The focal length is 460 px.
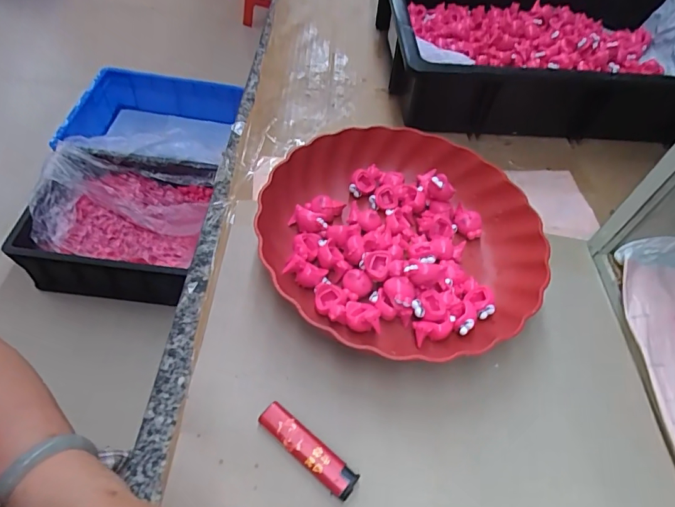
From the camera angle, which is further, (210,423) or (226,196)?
(226,196)

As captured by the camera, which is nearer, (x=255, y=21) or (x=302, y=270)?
(x=302, y=270)

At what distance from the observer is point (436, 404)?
349 mm

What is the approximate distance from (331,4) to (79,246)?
2.879 ft

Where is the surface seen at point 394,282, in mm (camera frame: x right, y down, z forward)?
(46, 23, 368)

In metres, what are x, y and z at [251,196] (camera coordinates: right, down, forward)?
(-0.085, -0.057, 0.456)

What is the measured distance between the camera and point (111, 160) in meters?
1.304

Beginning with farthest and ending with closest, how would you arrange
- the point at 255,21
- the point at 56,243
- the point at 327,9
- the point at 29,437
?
the point at 255,21, the point at 56,243, the point at 327,9, the point at 29,437

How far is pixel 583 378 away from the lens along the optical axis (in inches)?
14.63

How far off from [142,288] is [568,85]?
1020mm

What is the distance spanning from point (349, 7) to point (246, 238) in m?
0.498

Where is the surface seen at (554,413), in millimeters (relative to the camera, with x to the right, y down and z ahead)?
(170, 126, 359)

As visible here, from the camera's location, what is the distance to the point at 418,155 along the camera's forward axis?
1.598ft

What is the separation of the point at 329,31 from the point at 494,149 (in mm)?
379

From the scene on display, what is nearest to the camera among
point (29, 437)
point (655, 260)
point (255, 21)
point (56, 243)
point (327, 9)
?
point (29, 437)

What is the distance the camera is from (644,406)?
0.359 meters

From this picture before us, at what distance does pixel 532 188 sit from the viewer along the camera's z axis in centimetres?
50.9

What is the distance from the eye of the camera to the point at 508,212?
439mm

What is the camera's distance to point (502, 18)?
691 millimetres

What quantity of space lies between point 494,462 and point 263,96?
0.475 meters

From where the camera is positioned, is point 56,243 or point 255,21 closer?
point 56,243

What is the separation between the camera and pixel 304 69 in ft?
2.008

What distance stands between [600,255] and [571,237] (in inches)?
1.31
